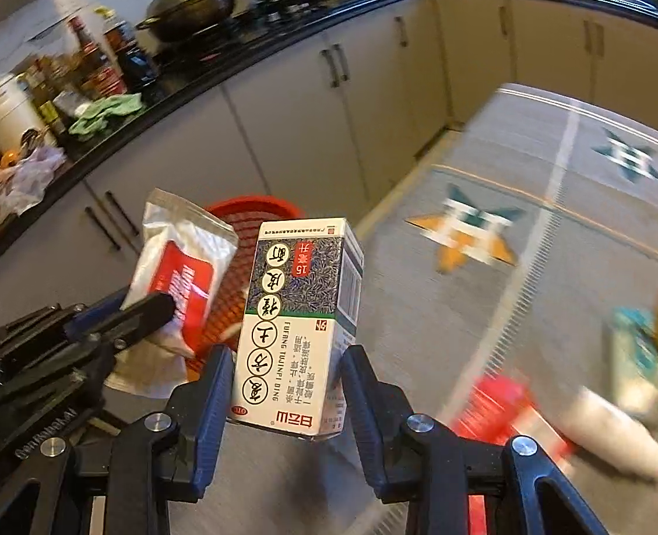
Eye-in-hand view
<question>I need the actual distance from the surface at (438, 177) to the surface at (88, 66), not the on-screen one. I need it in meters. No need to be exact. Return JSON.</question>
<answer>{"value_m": 0.85}</answer>
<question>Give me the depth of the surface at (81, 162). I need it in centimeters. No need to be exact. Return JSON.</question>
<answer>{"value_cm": 57}</answer>
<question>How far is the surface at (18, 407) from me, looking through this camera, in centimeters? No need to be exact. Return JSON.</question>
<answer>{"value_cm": 9}</answer>
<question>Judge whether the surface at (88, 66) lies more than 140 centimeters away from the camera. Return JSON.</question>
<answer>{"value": false}</answer>
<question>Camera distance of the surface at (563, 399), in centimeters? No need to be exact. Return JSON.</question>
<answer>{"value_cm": 18}</answer>
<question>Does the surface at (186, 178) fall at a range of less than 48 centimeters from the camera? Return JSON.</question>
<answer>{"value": false}</answer>
